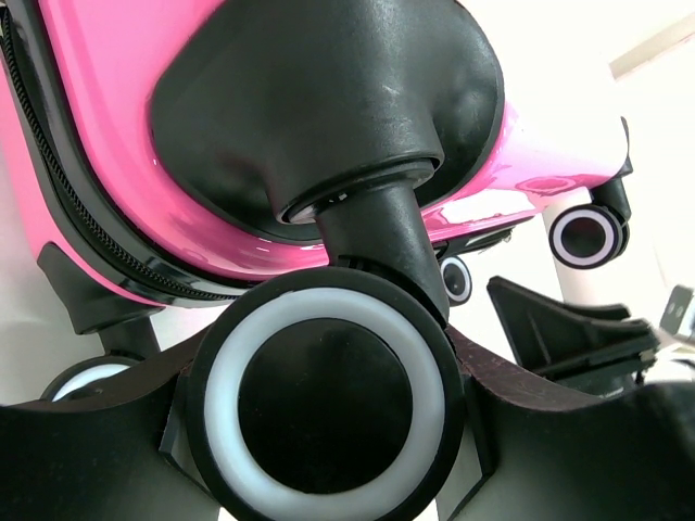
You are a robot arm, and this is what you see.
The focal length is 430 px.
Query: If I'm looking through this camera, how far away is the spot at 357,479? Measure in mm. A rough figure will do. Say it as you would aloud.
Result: Eighty-one millimetres
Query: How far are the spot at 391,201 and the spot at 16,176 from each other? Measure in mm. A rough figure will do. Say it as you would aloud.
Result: Two hundred fifteen millimetres
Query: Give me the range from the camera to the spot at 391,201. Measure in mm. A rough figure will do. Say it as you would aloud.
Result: Ninety-seven millimetres
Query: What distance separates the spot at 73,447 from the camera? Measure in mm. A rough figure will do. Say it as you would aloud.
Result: Fifty-two millimetres
